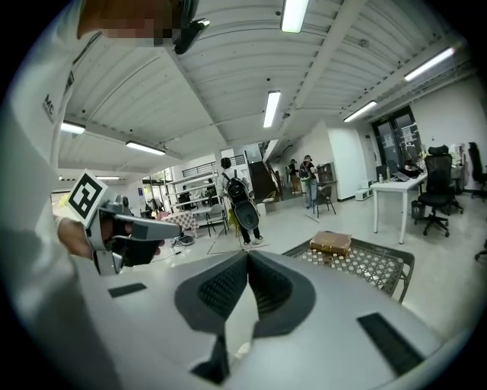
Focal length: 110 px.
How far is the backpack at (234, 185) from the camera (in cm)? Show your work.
Actual size ≈ 29.2 cm
Opposite edges: (226, 189), (243, 182)
Size in the image = √((243 - 226)² + (189 - 182)²) = 18 px
Distance from the camera = focal length × actual size / size in the image = 110 × 29.2 / 18 = 178.4 cm
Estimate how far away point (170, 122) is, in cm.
201.6
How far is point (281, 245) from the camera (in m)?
1.820
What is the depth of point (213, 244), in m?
2.378
